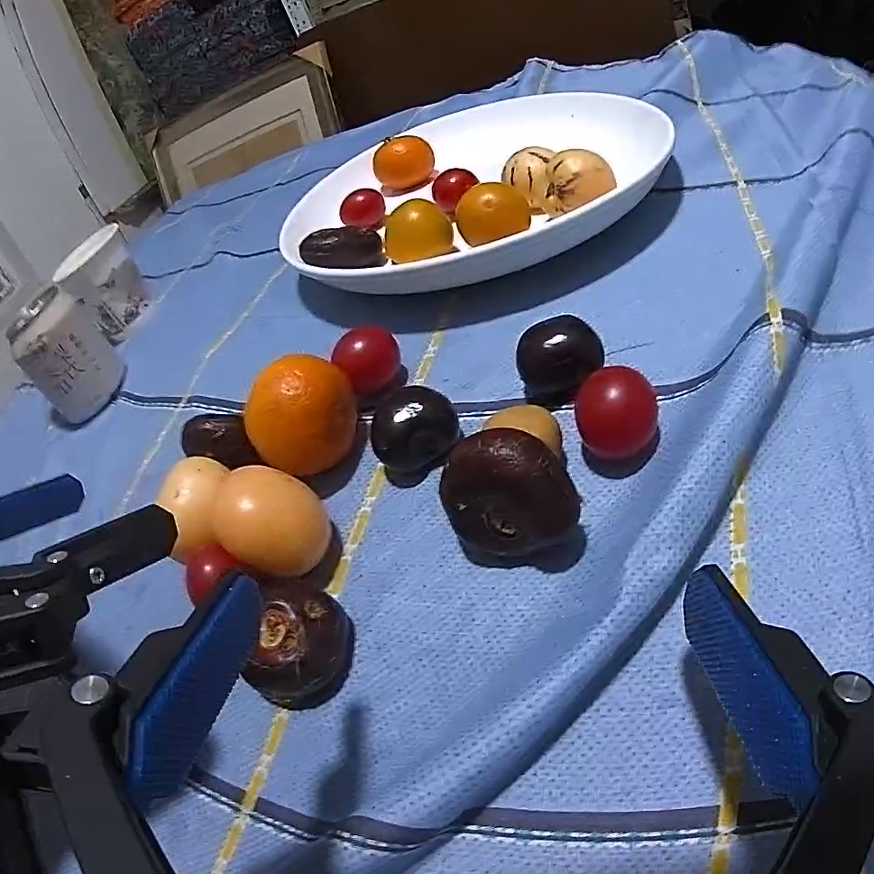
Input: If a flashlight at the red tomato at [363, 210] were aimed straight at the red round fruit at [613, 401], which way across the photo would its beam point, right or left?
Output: right
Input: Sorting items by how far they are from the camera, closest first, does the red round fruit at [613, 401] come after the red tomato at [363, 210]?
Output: no
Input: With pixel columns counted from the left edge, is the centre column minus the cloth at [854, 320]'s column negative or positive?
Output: negative
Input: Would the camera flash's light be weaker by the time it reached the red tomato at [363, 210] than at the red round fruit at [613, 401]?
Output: yes
